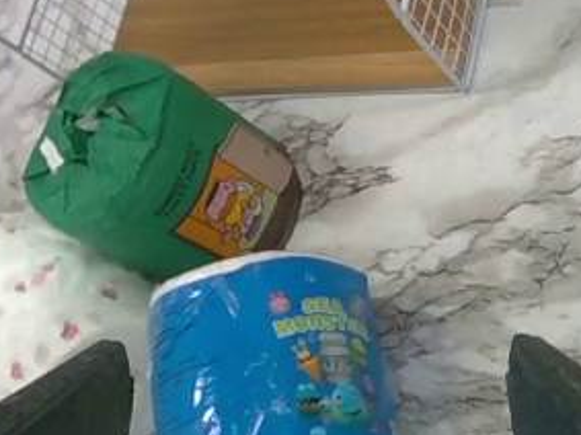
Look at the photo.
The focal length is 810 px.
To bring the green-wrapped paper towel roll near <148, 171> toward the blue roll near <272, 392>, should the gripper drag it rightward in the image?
yes

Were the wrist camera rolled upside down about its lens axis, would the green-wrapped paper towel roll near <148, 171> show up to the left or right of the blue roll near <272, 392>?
right

